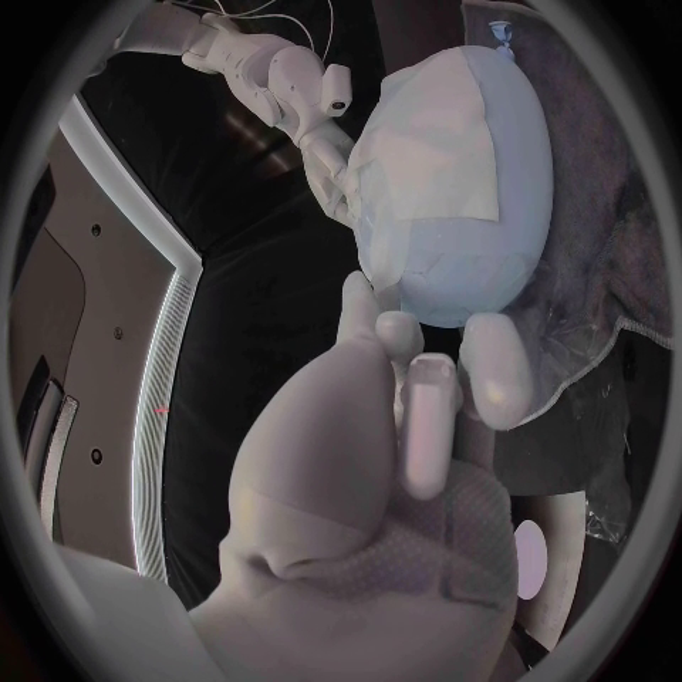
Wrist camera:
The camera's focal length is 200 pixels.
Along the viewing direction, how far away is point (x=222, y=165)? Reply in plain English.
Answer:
Approximately 0.845 m.
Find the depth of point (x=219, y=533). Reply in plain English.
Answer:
Roughly 0.696 m from the viewpoint.
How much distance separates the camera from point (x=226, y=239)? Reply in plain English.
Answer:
Estimated at 1.259 m.
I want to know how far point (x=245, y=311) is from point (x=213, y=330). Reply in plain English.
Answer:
They're about 0.285 m apart.
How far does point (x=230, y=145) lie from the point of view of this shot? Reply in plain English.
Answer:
That's 0.767 m.
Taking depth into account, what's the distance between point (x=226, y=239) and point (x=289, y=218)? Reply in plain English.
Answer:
My estimate is 0.588 m.
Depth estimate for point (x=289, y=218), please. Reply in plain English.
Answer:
Roughly 1.090 m from the viewpoint.
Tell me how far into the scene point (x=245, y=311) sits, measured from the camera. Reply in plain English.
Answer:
Around 1.007 m.
